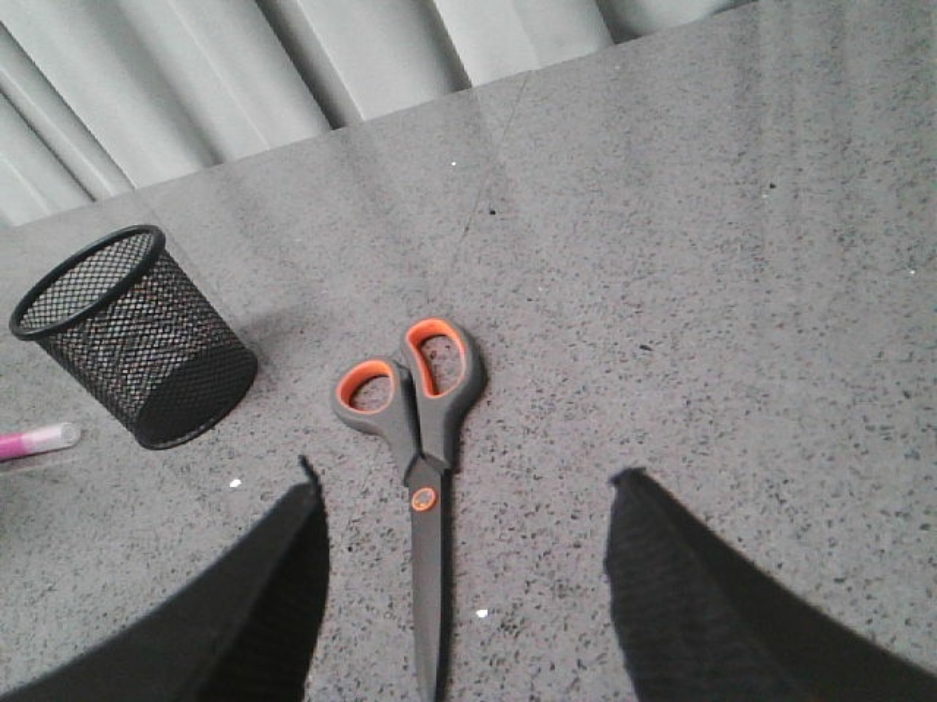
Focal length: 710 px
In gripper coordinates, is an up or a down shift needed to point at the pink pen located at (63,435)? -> down
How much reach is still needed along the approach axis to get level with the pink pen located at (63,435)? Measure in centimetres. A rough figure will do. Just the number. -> 32
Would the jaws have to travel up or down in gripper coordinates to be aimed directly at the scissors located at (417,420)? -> down
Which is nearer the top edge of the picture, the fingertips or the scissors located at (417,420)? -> the scissors located at (417,420)
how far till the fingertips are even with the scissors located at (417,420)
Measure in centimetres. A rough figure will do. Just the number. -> 20
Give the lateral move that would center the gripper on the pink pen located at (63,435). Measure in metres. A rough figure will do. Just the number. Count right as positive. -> -0.26
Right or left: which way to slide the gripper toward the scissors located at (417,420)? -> left
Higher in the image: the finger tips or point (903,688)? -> the finger tips
